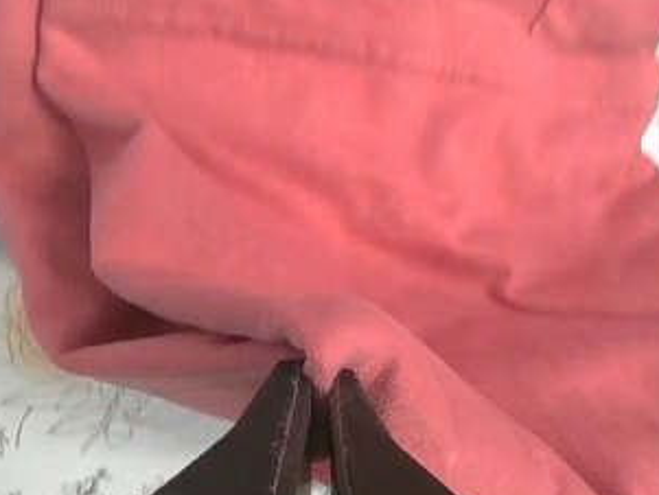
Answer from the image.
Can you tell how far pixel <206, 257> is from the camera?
0.213 m.
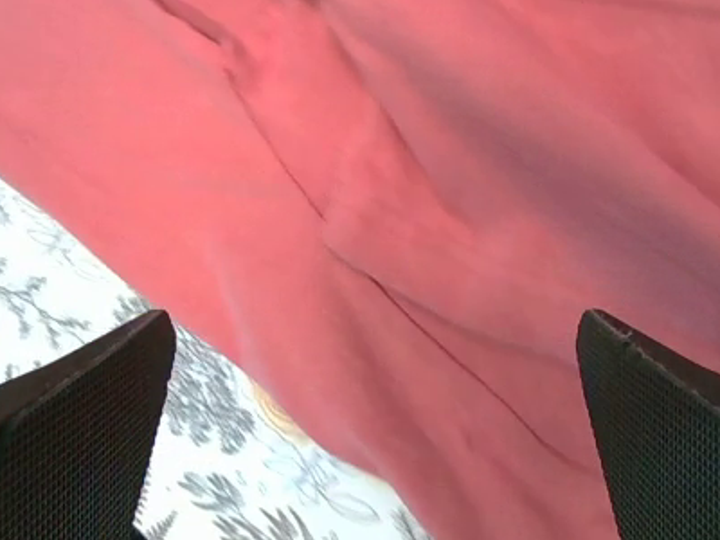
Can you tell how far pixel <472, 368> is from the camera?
0.235 m.
